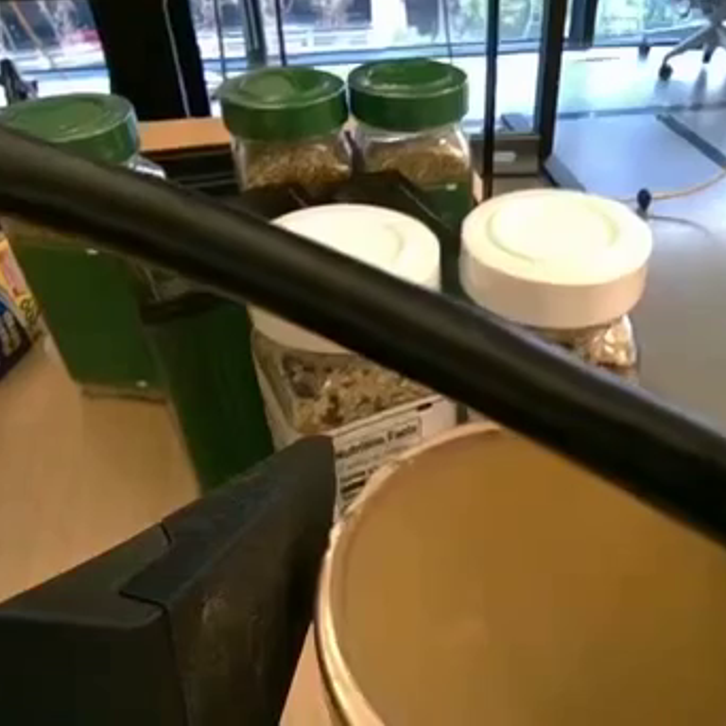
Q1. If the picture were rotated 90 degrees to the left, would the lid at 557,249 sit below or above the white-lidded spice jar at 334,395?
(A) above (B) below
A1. (A) above

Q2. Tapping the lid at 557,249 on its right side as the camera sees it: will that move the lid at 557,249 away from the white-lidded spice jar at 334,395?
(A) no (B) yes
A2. (A) no

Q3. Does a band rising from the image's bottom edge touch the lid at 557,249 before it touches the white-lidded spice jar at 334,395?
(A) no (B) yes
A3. (A) no

